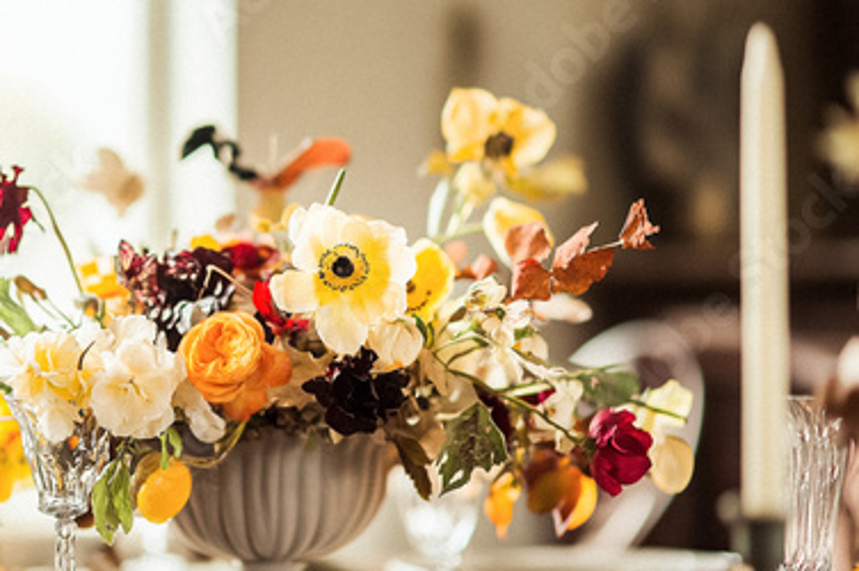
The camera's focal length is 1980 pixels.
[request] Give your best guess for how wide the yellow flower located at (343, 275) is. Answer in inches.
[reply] 3.0 in, roughly.
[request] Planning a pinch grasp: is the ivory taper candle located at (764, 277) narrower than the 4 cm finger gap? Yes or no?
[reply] yes
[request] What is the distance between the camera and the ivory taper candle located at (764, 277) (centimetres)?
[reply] It's about 107.7 cm away.
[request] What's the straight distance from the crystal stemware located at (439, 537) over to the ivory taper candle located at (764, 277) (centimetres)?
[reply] It comes to 36.0 cm.
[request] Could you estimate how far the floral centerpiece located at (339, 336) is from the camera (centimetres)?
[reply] Around 103.0 cm.
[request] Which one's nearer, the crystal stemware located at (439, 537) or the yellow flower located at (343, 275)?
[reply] I'd say the yellow flower.
